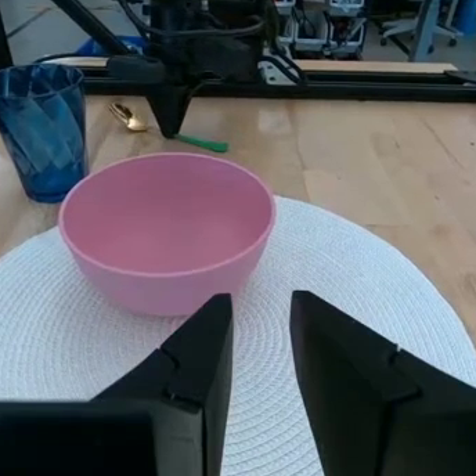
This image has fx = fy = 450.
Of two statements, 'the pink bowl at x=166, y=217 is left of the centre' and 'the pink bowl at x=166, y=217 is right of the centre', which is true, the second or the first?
the first
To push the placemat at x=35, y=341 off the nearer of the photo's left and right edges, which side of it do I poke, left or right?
right
